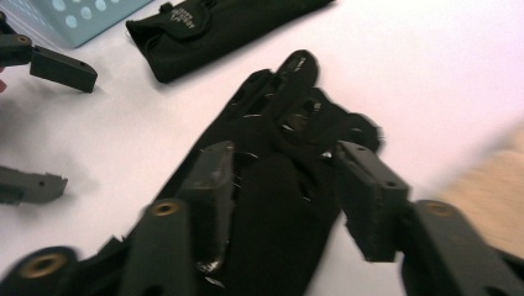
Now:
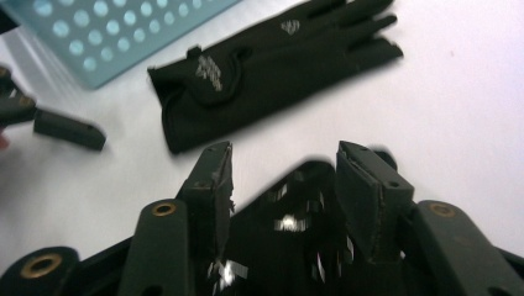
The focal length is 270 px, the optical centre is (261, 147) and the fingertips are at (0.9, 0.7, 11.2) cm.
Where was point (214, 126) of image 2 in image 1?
[193, 56]
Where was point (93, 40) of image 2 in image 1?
out of view
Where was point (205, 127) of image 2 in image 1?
[184, 57]
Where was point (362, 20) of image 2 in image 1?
out of view
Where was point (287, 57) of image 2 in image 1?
[247, 2]
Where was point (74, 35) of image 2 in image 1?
out of view
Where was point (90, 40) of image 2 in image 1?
out of view
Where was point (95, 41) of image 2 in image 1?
out of view
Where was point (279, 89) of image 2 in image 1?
[242, 24]
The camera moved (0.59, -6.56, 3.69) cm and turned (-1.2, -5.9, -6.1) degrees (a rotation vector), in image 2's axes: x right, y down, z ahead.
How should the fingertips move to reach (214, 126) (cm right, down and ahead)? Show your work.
In image 1: (193, 56)
Lens distortion: small
Without the rotation = (193, 56) rotated by (1.2, 5.9, 6.1) degrees = (232, 46)
Shift in y = 46 - 126 = -80 px
Pixels from centre = 46 - 147 = -101 px
Depth = (focal length * move down - pixels from centre * move ahead) / shift = (270 * (-6.56) - (-101) * 3.69) / (-80) = (-1771.2 - (-372.69)) / (-80) = -1398.51 / (-80) = 17.5 cm
Right of the camera = (x - centre x) * depth / focal length = (214 - 261) * 17.5 / 270 = -3.0 cm
Down from the camera = (y - centre y) * depth / focal length = (126 - 147) * 17.5 / 270 = -1.4 cm
From the fingertips = (right, down, depth) - fingertips = (-3.0, -1.4, 17.5) - (0.9, 0.7, 11.2) = (-3.9, -2.1, 6.3) cm
Is that point where the fingertips would close? no
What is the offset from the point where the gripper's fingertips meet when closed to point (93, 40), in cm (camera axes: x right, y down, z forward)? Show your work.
In image 1: out of view, so can't triangulate
Depth ~ 20.0 cm
Right of the camera ~ -12.6 cm
Down from the camera ~ -8.1 cm
From the fingertips = (right, down, depth) - fingertips = (-12.6, -8.1, 20.0) - (0.9, 0.7, 11.2) = (-13.5, -8.8, 8.8) cm
Is that point where the fingertips would close? no
